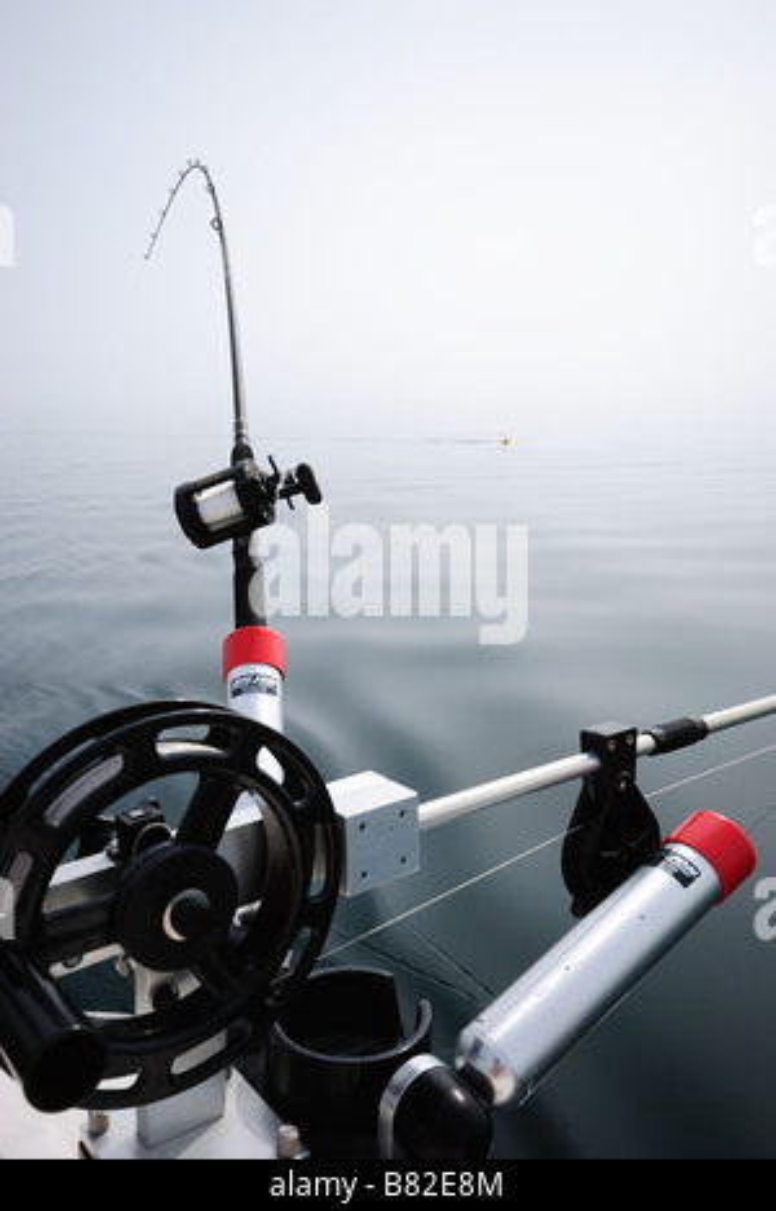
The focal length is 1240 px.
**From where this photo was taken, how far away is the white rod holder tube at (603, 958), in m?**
0.831 metres, roughly.

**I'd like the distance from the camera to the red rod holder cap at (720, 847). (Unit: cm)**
Roughly 92.4 centimetres from the viewpoint.

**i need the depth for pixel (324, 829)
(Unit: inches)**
Roughly 30.8 inches.

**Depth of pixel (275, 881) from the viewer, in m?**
It's about 0.779 metres away.

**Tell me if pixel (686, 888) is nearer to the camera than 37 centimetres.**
No

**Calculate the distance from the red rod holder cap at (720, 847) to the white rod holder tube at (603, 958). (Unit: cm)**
Around 15.0 centimetres.

